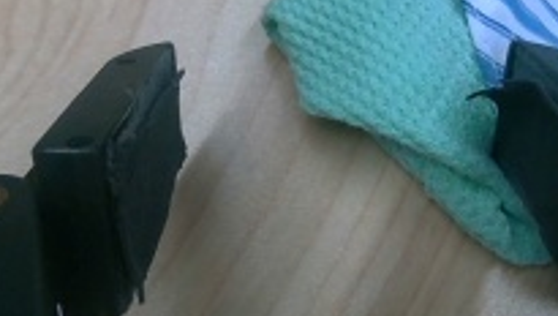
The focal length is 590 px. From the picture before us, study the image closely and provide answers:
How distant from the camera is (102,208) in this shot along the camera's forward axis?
0.070m

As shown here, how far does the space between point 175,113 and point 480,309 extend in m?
0.061

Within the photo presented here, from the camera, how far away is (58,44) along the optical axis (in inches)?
4.75

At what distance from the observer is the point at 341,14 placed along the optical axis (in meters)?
0.101

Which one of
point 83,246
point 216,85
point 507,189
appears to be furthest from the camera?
point 216,85

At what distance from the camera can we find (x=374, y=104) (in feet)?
0.322

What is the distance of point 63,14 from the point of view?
0.123m

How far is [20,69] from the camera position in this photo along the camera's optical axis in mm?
119

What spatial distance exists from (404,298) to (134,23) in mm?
76

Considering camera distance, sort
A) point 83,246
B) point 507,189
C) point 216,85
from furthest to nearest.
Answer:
point 216,85, point 507,189, point 83,246

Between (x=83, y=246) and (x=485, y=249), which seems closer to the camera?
(x=83, y=246)

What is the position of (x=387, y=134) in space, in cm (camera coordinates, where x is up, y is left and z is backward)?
(0.4, -1.8, -9.8)

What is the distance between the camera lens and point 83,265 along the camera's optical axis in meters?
0.073

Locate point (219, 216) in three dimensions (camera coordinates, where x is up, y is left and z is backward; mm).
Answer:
(-10, 11, -109)

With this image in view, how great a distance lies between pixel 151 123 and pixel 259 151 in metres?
0.034

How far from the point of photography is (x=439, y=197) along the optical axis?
0.099 m

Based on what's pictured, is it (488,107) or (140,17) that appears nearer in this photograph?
(488,107)

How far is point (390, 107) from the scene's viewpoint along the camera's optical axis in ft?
0.320

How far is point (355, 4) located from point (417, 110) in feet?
0.071

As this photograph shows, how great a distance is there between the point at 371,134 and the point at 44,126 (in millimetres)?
62

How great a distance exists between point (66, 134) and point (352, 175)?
0.184ft

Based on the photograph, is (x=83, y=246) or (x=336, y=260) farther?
(x=336, y=260)

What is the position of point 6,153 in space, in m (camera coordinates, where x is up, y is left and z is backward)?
(0.001, 0.051, -0.113)
